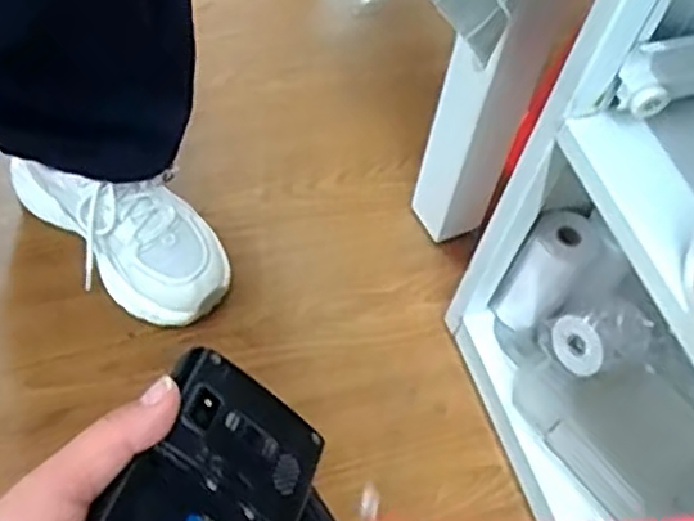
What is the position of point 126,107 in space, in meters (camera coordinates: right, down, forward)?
(-0.182, -0.126, 0.649)

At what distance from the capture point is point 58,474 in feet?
0.875

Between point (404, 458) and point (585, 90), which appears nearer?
point (585, 90)

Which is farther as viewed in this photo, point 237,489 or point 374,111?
point 374,111

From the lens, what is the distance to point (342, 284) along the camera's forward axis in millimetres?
780

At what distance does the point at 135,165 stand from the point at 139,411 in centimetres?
46.1

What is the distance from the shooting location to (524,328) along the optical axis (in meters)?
0.699

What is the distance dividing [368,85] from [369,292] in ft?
0.856

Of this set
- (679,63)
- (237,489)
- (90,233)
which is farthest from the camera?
(90,233)

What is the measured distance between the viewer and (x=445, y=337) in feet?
2.486

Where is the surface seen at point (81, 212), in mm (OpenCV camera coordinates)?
(-230, -41, 684)

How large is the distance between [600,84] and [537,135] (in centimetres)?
5.7

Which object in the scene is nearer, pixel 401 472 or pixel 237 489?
pixel 237 489

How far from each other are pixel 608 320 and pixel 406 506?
21.5 centimetres

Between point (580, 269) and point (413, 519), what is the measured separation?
0.236 meters

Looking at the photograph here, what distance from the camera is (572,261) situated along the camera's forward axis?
0.641 metres

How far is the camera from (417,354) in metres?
0.748

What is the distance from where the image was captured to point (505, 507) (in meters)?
0.686

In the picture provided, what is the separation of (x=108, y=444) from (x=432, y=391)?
19.03 inches

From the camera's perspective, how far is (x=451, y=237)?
0.790 m

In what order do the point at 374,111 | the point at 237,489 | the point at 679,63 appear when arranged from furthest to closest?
the point at 374,111
the point at 679,63
the point at 237,489

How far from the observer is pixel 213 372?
326 millimetres

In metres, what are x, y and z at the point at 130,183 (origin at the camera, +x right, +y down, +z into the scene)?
(-0.191, -0.068, 0.700)
